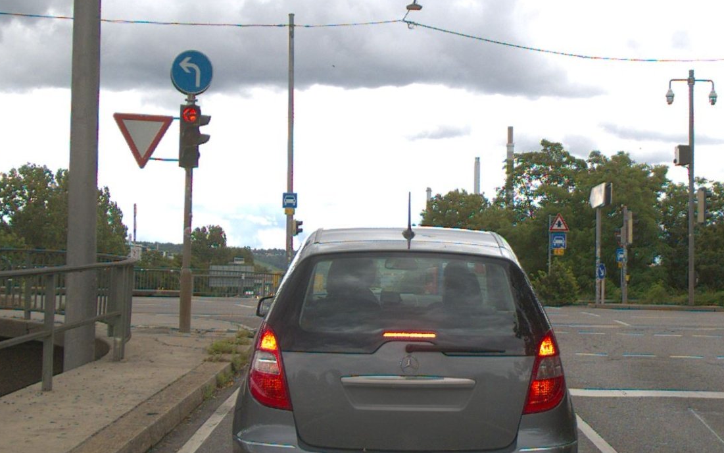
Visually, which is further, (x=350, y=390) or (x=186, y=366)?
(x=186, y=366)

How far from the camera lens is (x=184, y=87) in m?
15.4

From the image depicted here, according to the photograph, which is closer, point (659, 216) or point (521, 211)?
point (659, 216)

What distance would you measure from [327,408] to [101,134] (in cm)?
751

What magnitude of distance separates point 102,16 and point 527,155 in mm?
63894

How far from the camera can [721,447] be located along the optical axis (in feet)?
26.2

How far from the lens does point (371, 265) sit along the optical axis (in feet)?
20.7

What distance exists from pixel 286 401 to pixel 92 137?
7270 mm

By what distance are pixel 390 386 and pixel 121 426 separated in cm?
340

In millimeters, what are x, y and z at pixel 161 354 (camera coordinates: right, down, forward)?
(-2305, 1408, 12370)

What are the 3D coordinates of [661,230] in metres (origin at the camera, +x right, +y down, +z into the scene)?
(15.10, 0.22, 52.89)

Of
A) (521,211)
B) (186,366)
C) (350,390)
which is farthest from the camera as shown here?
(521,211)

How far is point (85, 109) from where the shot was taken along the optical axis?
38.3 ft

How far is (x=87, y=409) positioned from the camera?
821cm

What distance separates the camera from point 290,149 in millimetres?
46566

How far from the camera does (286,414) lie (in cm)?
506

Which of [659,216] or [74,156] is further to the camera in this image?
[659,216]

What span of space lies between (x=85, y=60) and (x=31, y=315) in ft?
18.8

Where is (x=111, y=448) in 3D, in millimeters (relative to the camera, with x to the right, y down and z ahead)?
(-1563, 1318, 6730)

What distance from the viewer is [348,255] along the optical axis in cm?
522

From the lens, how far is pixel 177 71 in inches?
606

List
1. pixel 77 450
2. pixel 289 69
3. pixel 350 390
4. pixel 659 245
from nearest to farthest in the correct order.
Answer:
pixel 350 390
pixel 77 450
pixel 289 69
pixel 659 245

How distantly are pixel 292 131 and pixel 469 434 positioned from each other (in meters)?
42.0
